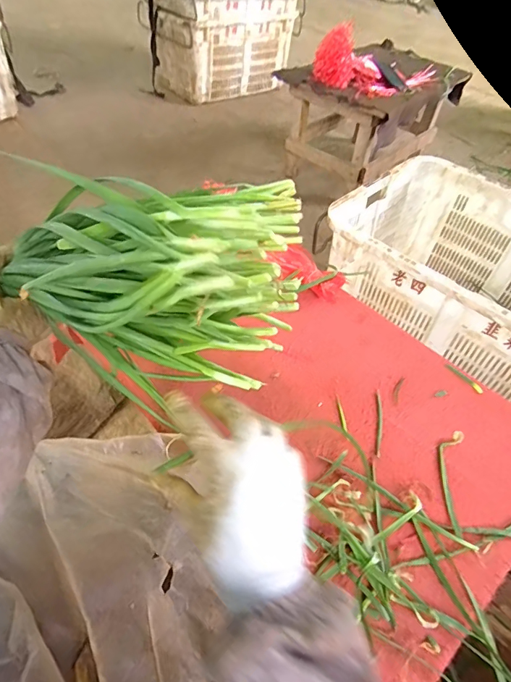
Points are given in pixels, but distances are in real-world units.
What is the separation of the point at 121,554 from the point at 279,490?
159mm

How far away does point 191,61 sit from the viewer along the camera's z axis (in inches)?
89.71

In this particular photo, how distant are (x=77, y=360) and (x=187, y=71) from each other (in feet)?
6.37

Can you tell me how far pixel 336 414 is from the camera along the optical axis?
63.3cm

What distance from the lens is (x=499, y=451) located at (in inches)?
24.23

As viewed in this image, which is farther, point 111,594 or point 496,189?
point 496,189

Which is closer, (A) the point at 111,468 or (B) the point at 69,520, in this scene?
(B) the point at 69,520

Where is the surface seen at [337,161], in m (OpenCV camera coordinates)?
(0.319, -0.695, 1.697)

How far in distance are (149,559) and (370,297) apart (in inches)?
30.90

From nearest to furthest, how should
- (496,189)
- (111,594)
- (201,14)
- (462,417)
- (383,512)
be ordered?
1. (111,594)
2. (383,512)
3. (462,417)
4. (496,189)
5. (201,14)

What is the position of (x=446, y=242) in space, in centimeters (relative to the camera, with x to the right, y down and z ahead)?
(57.4, -29.4, 131.3)

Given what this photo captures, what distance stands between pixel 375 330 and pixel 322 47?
3.966 feet

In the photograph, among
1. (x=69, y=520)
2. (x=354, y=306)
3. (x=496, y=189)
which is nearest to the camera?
(x=69, y=520)

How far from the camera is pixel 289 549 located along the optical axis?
28.9 centimetres

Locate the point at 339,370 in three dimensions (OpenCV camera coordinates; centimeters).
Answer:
(13.2, 4.6, 69.0)

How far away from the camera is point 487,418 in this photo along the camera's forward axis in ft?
2.14

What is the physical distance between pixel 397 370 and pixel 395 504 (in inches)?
9.25

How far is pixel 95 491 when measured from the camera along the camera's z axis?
0.42 metres

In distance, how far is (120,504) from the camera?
404mm

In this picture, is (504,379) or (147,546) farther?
(504,379)

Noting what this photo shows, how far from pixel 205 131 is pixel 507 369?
2034 mm

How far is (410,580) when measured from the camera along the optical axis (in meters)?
0.47

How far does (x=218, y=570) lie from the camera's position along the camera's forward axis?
27.4cm
